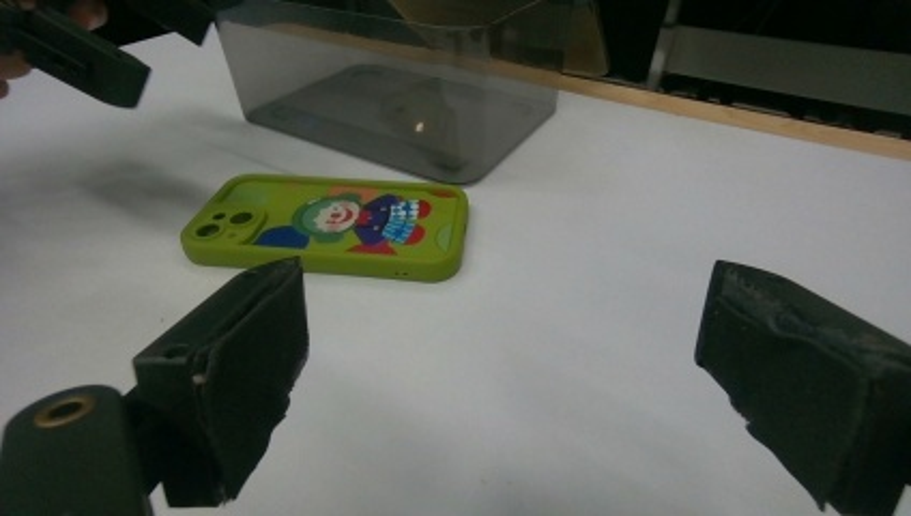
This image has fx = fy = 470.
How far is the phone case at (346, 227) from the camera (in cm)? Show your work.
Physical size ≈ 15.0 cm
Opposite edges: (195, 219), (463, 234)
Size in the image = sqrt((463 - 195)^2 + (234 - 219)^2) = 268 px
Distance = focal length * physical size / size in the image = 470 * 15.0 / 268 = 26.3 cm
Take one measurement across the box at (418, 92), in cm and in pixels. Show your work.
Physical size ≈ 25.1 cm
Opposite edges: (237, 92), (555, 92)
Size in the image = 555 - 237 = 318 px
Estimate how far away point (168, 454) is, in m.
0.06
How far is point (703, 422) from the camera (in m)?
0.18
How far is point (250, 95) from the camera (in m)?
0.36
